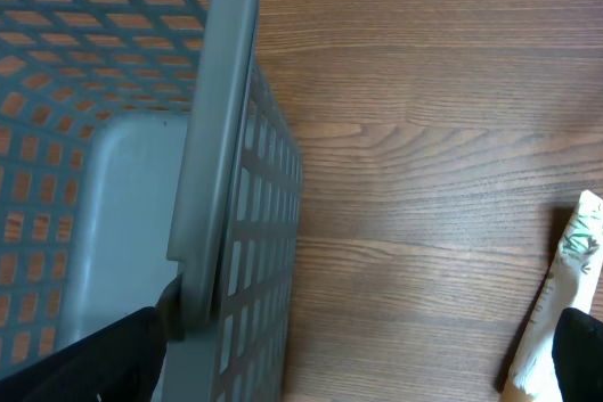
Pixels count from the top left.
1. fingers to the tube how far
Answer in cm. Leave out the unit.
30.6
